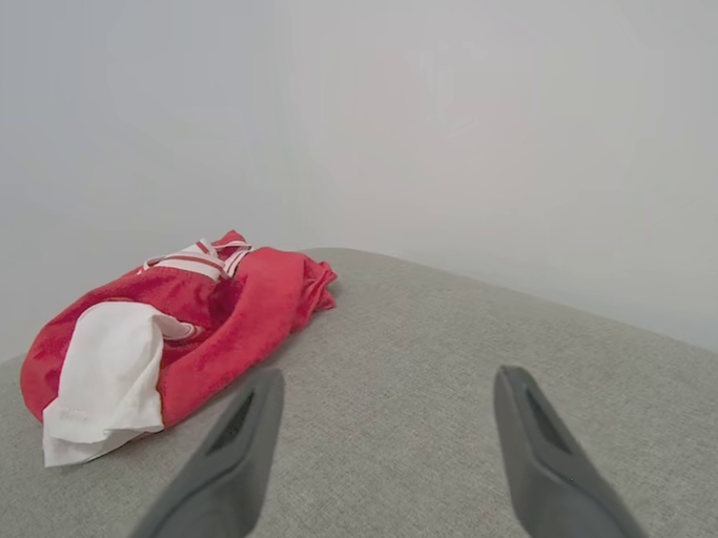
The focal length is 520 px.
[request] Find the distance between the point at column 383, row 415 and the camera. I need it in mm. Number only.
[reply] 302
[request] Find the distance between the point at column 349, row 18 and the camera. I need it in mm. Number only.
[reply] 674
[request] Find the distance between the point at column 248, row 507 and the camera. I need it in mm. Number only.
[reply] 82
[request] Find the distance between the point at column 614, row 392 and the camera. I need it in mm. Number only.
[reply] 304
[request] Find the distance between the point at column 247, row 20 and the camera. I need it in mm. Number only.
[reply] 773
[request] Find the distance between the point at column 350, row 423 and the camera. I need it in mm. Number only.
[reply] 298
